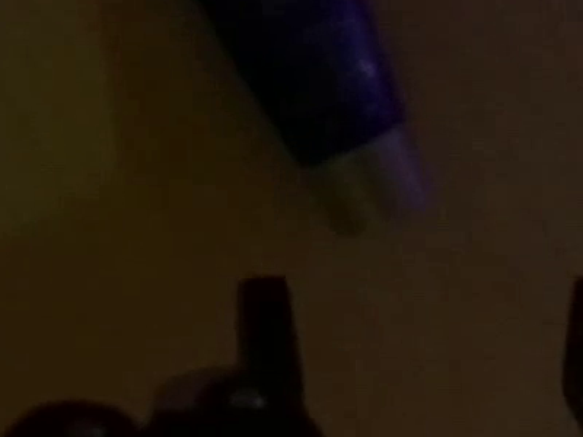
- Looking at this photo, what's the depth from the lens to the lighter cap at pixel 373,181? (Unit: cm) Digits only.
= 27.6
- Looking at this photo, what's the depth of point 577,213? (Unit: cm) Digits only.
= 31.7
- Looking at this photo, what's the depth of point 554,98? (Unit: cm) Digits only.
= 30.5
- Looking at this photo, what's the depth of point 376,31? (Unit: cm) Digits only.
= 28.7
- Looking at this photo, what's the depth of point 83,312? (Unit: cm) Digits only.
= 28.5
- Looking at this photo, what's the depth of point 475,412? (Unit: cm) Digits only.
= 32.6
